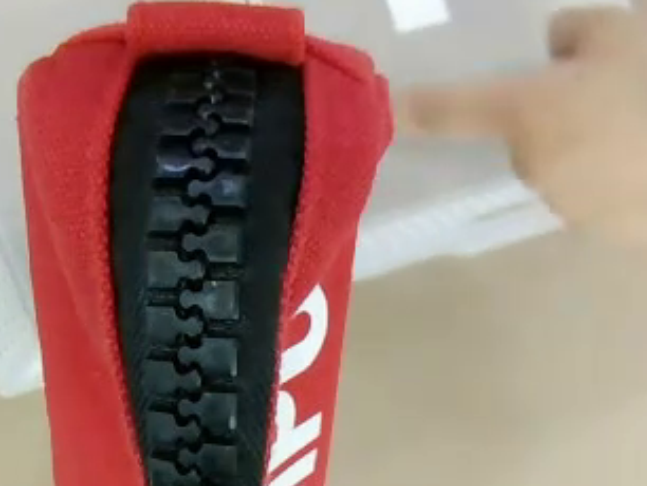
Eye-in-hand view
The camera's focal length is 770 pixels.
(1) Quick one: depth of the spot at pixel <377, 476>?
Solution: 52.3 cm
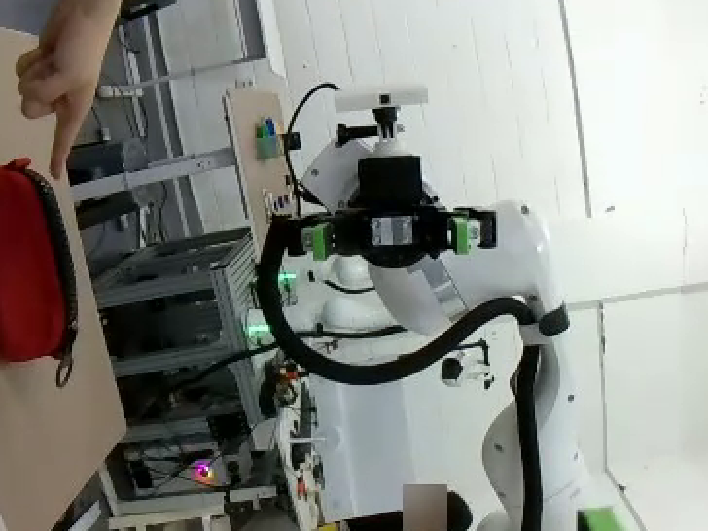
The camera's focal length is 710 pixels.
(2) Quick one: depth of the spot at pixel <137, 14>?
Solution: 337.1 cm
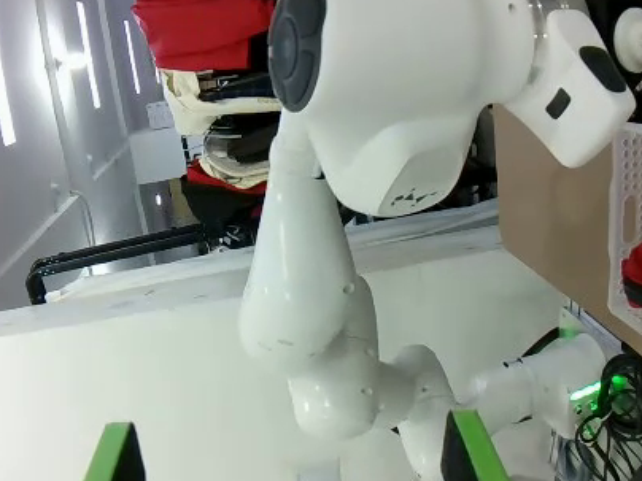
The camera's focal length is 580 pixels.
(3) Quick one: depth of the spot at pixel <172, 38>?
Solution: 173.3 cm
